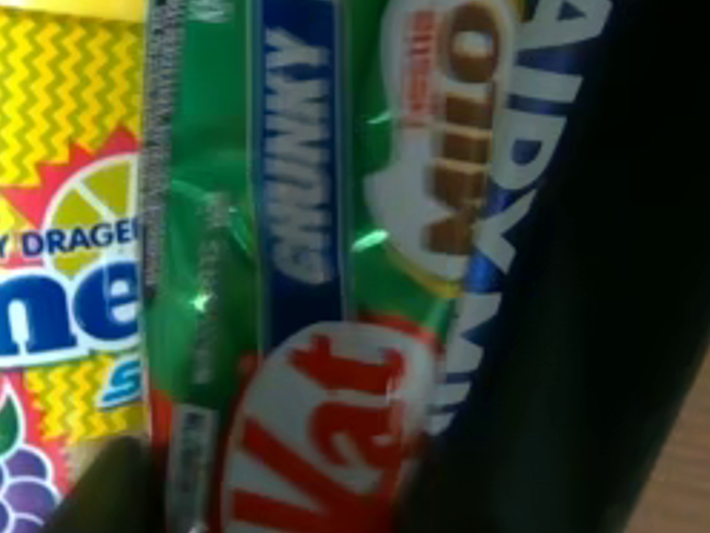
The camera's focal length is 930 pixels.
What depth would a depth sensor at the camera report for the green-wrapped chocolate bar at (322, 173)?

approx. 0.08 m

Estimate how far the green-wrapped chocolate bar at (322, 173) lies from the spot at pixel (210, 517) in the physical scene.

approx. 0.03 m

Roughly how far is the spot at pixel (138, 127) from the spot at pixel (324, 434) in the actual scene?

approx. 0.03 m

Distance of the spot at pixel (281, 253) from the lens?

approx. 0.08 m

Distance of the spot at pixel (390, 414) from the lens?

approx. 0.08 m

